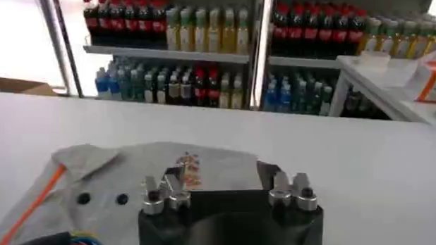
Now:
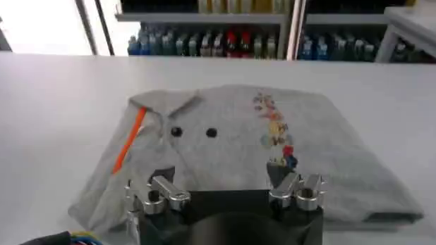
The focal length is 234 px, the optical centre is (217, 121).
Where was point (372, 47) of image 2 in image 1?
[330, 88]
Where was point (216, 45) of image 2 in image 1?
[184, 80]
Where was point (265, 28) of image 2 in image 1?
[233, 65]
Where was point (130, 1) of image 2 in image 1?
[99, 34]
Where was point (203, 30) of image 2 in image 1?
[173, 65]
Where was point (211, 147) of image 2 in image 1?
[117, 216]
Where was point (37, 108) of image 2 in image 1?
out of view
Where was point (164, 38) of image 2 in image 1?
[132, 71]
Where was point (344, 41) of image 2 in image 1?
[305, 82]
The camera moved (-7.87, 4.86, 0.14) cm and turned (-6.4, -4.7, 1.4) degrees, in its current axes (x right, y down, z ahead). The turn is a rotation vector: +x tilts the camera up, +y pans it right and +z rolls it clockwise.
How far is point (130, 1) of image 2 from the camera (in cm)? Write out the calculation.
Same point in image 1: (99, 34)
Lens distortion: small
With the camera's turn undone = (99, 34) rotated by (6.4, 4.7, -1.4) degrees = (115, 10)
Parallax in x = 115 − 130 = -15 px
Pixels from centre = 115 − 217 = -102 px
Depth = (focal length × move right − pixels from centre × move ahead) ÷ parallax = (234 × (-7.87) − (-102) × 0.14) ÷ (-15) = (-1841.58 − (-14.28)) ÷ (-15) = -1827.3 ÷ (-15) = 121.8 cm
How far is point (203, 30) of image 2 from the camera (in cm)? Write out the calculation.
Same point in image 1: (173, 65)
Lens distortion: small
With the camera's turn undone = (173, 65) rotated by (6.4, 4.7, -1.4) degrees = (190, 38)
Parallax in x = 190 − 203 = -13 px
Pixels from centre = 190 − 217 = -27 px
Depth = (focal length × move right − pixels from centre × move ahead) ÷ parallax = (234 × (-7.87) − (-27) × 0.14) ÷ (-13) = (-1841.58 − (-3.78)) ÷ (-13) = -1837.8 ÷ (-13) = 141.4 cm
